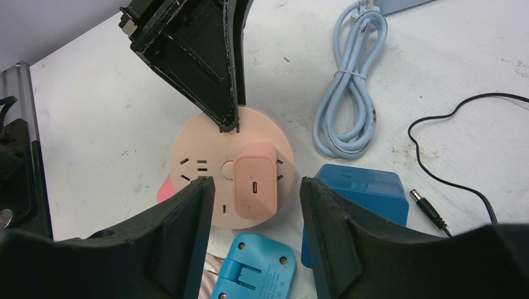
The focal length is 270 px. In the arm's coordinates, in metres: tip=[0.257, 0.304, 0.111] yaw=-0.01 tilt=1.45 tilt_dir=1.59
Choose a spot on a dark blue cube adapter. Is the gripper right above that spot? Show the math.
Dark blue cube adapter: pixel (370, 187)
Where the gripper would land: (266, 198)
Offset right in the picture ~ 0.063 m
Offset up in the picture ~ 0.006 m
Picture right, in the arm's axes = (cos(yaw), sin(yaw)) = (cos(-0.01), sin(-0.01)) = (1.000, -0.010)
Picture up, in the arm's axes = (-sin(yaw), cos(yaw)) = (0.010, 1.000)
Move = offset right * picture right + offset up * picture up = 0.063 * (1.000, -0.010) + 0.006 * (0.010, 1.000) = (0.063, 0.005) m
New position = tip + move = (0.257, 0.304) + (0.063, 0.005) = (0.320, 0.309) m
Length of the move = sqrt(0.063**2 + 0.005**2) = 0.063 m
Lined up (within 0.02 m)? 0.063 >= 0.02, so no
